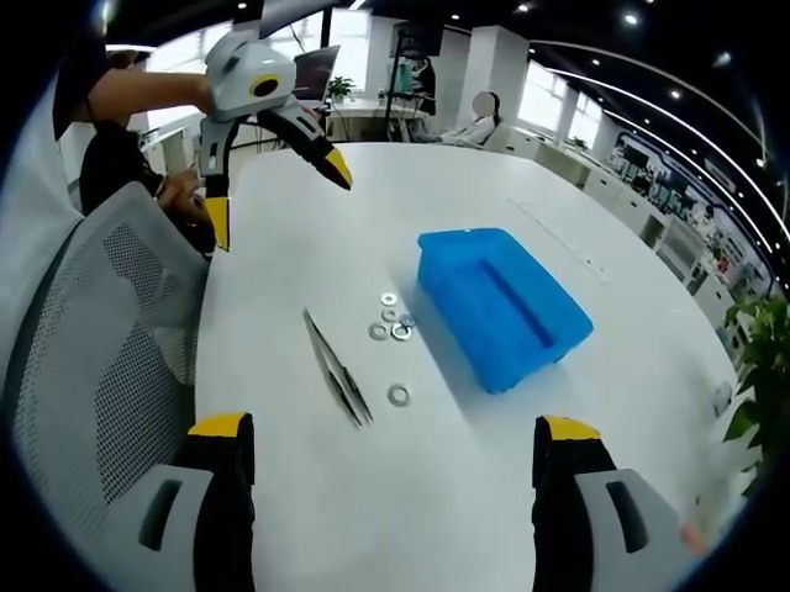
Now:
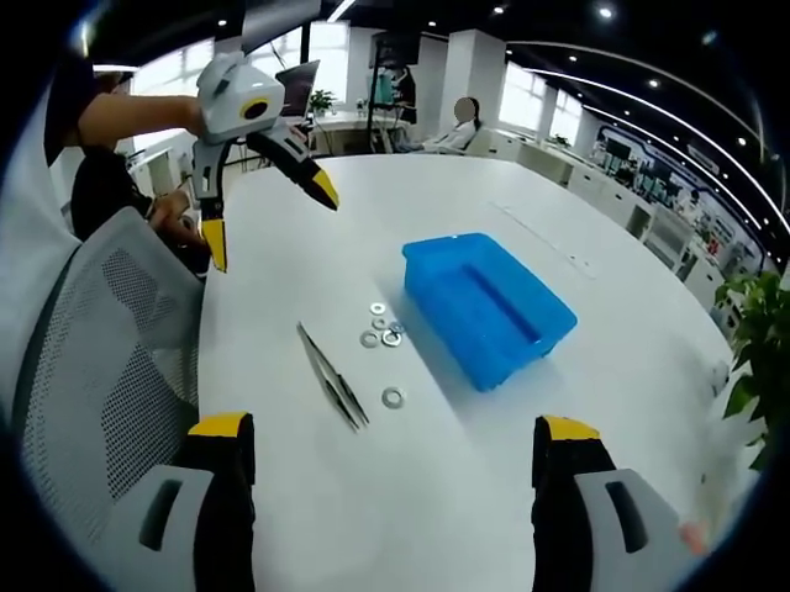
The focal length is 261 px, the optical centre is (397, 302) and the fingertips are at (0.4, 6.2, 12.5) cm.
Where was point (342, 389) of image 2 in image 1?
[346, 382]
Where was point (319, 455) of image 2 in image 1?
[318, 451]
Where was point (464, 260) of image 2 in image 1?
[481, 255]
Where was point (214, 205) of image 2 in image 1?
[220, 183]
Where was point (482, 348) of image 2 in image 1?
[494, 349]
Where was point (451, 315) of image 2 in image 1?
[465, 311]
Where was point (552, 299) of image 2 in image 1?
[569, 302]
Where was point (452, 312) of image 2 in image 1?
[467, 309]
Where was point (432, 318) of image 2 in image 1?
[445, 313]
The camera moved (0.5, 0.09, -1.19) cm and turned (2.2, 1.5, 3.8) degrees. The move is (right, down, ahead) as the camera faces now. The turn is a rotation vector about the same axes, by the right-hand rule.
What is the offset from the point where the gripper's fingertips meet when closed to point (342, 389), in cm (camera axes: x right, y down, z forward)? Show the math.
Same point in image 1: (346, 382)
Lens distortion: small
Corrected for the turn = (346, 382) rotated by (-2.2, -1.5, -3.8) degrees = (344, 397)
Disparity in y = 397 - 389 = 8 px, too small to triangulate
Estimated depth: about 20.7 cm
Right of the camera: about -4.6 cm
Down from the camera: about 7.3 cm
From the fingertips = (right, down, depth) - fingertips = (-4.6, 7.3, 20.7) - (0.4, 6.2, 12.5) = (-5.0, 1.1, 8.2) cm
Is that point where the fingertips would close? no
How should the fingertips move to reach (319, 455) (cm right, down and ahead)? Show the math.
Same point in image 1: (318, 451)
Lens distortion: too large to triangulate
Estimated depth: about 16.3 cm
Right of the camera: about -5.8 cm
Down from the camera: about 11.4 cm
From the fingertips = (right, down, depth) - fingertips = (-5.8, 11.4, 16.3) - (0.4, 6.2, 12.5) = (-6.2, 5.2, 3.8) cm
Is that point where the fingertips would close? no
